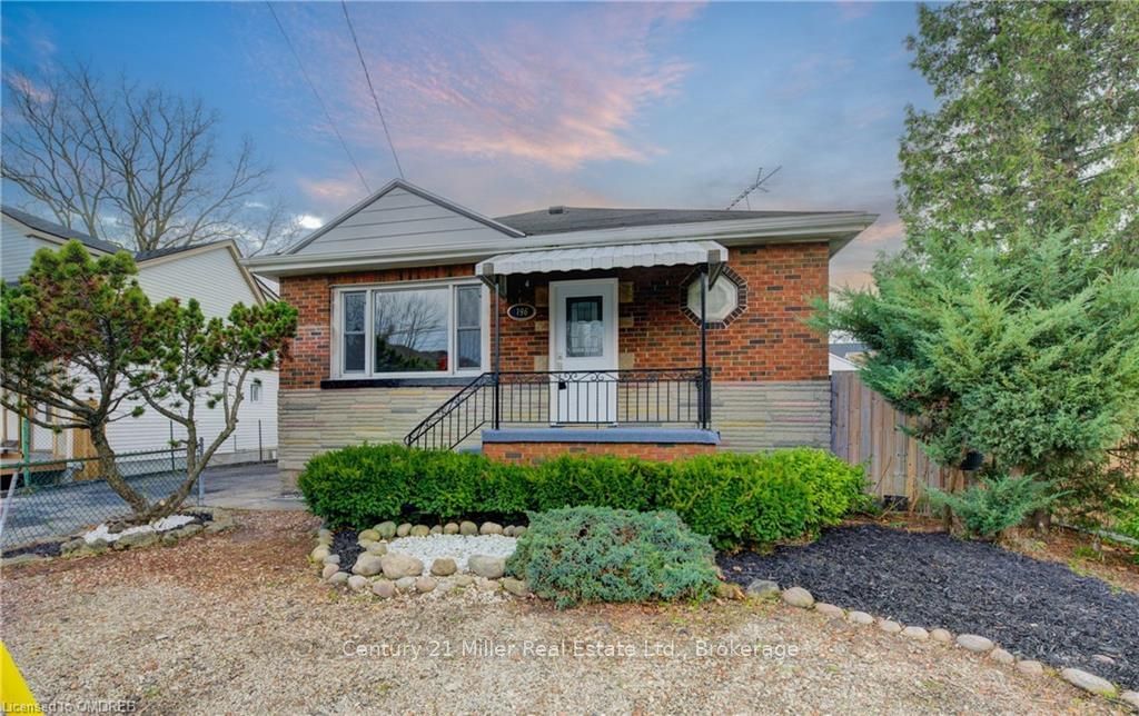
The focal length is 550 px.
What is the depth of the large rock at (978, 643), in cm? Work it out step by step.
Edge pixels: (956, 638), (994, 647)
Real span ≈ 21.9 cm
Span in pixels = √((994 − 956)² + (647 − 638)²) = 39 px
Depth = focal length × real span / span in pixels = 550 × 21.9 / 39 = 308.8 cm
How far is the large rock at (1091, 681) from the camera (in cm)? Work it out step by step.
Edge pixels: (1060, 671), (1115, 692)
Real span ≈ 28.4 cm
Span in pixels = √((1115 − 1060)² + (692 − 671)²) = 59 px
Depth = focal length × real span / span in pixels = 550 × 28.4 / 59 = 264.7 cm
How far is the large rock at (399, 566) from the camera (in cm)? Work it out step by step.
Edge pixels: (380, 566), (424, 566)
Real span ≈ 32.0 cm
Span in pixels = 424 − 380 = 44 px
Depth = focal length × real span / span in pixels = 550 × 32.0 / 44 = 400.0 cm
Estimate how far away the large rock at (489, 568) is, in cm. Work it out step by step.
Edge pixels: (467, 565), (505, 569)
Real span ≈ 27.9 cm
Span in pixels = √((505 − 467)² + (569 − 565)²) = 38 px
Depth = focal length × real span / span in pixels = 550 × 27.9 / 38 = 403.8 cm
